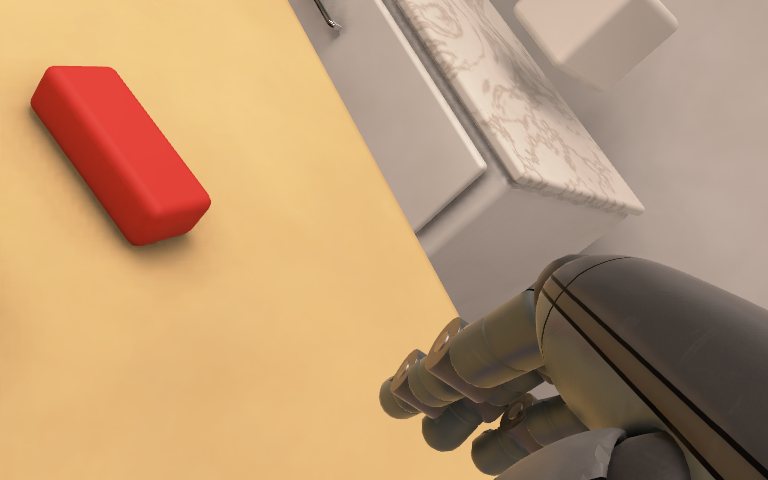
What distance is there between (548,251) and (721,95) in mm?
626

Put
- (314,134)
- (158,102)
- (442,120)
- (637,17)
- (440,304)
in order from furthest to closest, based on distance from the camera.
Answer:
(637,17)
(442,120)
(314,134)
(440,304)
(158,102)

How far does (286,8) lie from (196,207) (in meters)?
0.489

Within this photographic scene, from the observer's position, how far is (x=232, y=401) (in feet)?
1.306

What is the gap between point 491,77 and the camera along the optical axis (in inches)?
55.00

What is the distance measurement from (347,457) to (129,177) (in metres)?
0.231

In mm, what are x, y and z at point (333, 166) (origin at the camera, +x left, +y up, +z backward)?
(52, 75, -660)

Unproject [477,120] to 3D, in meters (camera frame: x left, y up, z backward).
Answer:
(-0.176, 0.224, -1.211)

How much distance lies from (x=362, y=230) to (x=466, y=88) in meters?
0.698

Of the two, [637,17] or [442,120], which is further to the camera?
[637,17]

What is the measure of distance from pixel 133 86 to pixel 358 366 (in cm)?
29.0

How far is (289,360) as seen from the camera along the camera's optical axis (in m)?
0.451

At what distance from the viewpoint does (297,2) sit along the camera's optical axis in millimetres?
1542

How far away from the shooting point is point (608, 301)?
112 millimetres

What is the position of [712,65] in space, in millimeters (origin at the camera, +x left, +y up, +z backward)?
(-860, 457, -1687)

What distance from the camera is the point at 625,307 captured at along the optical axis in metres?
0.107

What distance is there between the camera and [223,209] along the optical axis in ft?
1.654

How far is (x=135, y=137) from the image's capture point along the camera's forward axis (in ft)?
1.398

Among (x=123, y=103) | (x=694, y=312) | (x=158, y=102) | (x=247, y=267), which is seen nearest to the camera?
(x=694, y=312)

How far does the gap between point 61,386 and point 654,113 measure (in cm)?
175.9

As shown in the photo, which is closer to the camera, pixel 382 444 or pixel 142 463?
pixel 142 463

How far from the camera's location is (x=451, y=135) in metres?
1.223

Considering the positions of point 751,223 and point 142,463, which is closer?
point 142,463
